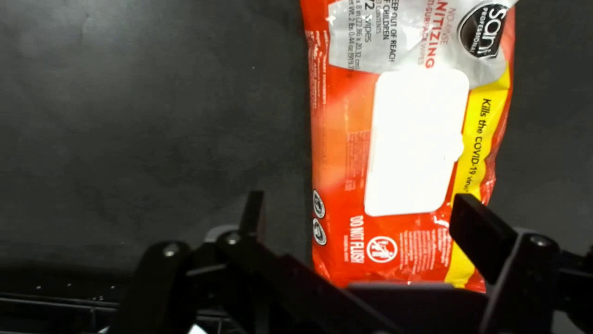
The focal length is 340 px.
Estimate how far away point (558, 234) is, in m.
0.352
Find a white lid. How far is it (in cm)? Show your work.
Position in the image: (417, 144)
Edges: (370, 138), (463, 147)
Size in the image = √((463 − 370)² + (147 − 138)²) = 93 px
Actual size ≈ 6.5 cm
Distance from the camera = focal length × actual size ÷ size in the image = 340 × 6.5 ÷ 93 = 23.8 cm
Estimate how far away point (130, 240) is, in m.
0.315
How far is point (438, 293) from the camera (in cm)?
9.2
